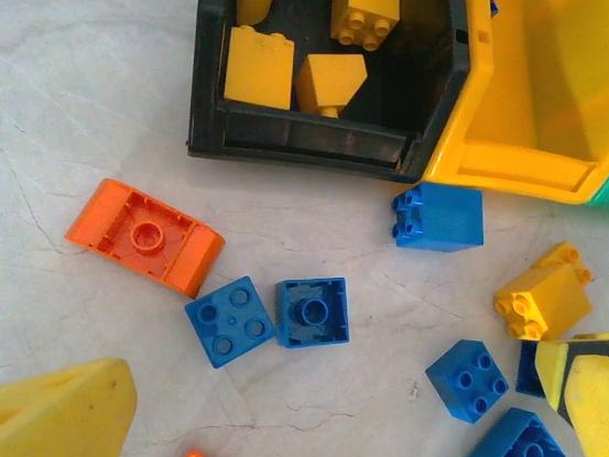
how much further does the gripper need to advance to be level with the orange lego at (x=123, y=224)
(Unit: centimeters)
Around 10.1 cm forward.
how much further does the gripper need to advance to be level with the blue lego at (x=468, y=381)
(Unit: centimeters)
Around 9.9 cm forward.
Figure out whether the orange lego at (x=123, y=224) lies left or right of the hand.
From what I can see, left.
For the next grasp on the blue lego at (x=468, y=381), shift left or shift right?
The blue lego at (x=468, y=381)? right.
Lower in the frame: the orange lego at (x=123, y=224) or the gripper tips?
The gripper tips are lower in the frame.
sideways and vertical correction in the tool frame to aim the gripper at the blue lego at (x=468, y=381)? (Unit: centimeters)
Go 6.5 cm right and 10.6 cm down.
